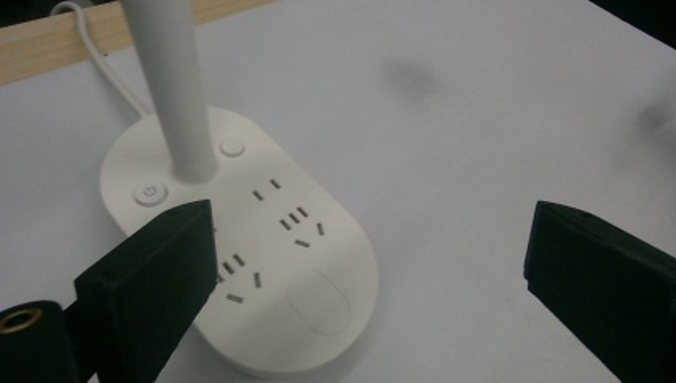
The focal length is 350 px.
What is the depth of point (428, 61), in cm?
34.8
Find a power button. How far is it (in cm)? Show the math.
Position in the image: (150, 193)
Endpoints: (134, 193), (166, 193)
Apparent span = 166 - 134 = 32 px
Physical span ≈ 1.6 cm
Distance = focal length · physical span / apparent span = 350 · 1.6 / 32 = 17.5 cm
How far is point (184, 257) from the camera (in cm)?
7.7
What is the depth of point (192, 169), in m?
0.18
